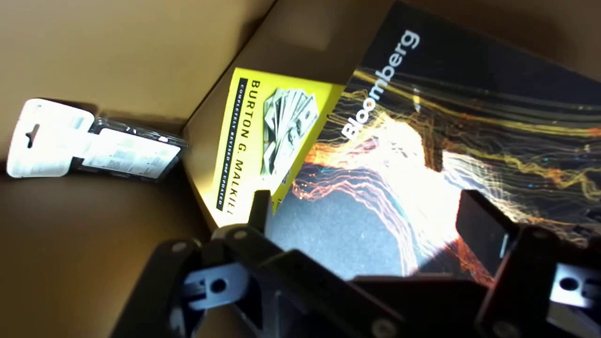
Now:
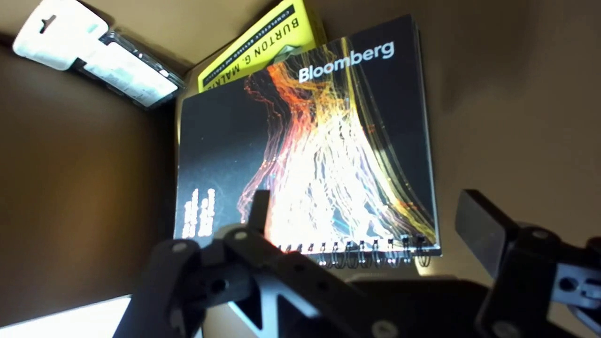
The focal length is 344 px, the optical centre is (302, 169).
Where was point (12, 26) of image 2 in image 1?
[1, 151]
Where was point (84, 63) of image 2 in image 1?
[82, 159]
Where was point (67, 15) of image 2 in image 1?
[49, 119]
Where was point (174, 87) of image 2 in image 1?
[177, 149]
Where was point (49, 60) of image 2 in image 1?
[46, 170]
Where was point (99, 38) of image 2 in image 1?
[89, 130]
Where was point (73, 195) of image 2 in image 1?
[123, 296]
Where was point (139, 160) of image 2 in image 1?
[170, 234]
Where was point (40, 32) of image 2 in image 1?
[28, 146]
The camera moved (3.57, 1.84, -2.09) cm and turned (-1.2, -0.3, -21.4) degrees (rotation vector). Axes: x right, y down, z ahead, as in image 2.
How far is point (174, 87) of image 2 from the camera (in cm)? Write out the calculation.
In image 1: (177, 149)
Lens distortion: small
With the camera's turn undone = (177, 149) rotated by (1.2, 0.3, 21.4) degrees = (196, 98)
Parallax in x = 196 - 174 = 22 px
Pixels from centre = 196 - 302 = -106 px
Depth = (focal length · move right - pixels from centre · move ahead) / parallax = (344 · 3.57 - (-106) · (-2.09)) / 22 = (1228.08 - 221.54) / 22 = 1006.54 / 22 = 45.8 cm
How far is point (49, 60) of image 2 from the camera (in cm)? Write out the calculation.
In image 1: (46, 170)
Lens distortion: small
With the camera's turn undone = (46, 170) rotated by (1.2, 0.3, 21.4) degrees = (67, 70)
Parallax in x = 67 - 49 = 18 px
Pixels from centre = 67 - 302 = -235 px
Depth = (focal length · move right - pixels from centre · move ahead) / parallax = (344 · 3.57 - (-235) · (-2.09)) / 18 = (1228.08 - 491.15) / 18 = 736.93 / 18 = 40.9 cm
